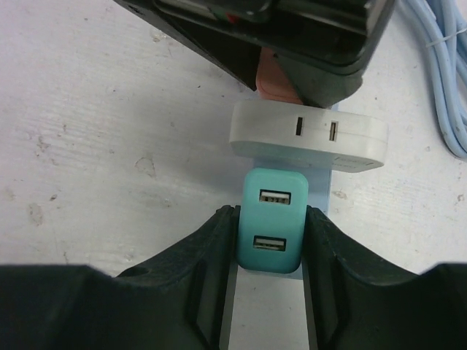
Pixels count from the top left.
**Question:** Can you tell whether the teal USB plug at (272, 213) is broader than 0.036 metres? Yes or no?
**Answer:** no

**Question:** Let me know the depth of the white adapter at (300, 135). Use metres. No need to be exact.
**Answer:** about 0.12 metres

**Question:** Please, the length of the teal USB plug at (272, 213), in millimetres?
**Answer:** about 41 millimetres

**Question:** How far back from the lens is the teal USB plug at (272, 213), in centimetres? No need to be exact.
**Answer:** about 13 centimetres

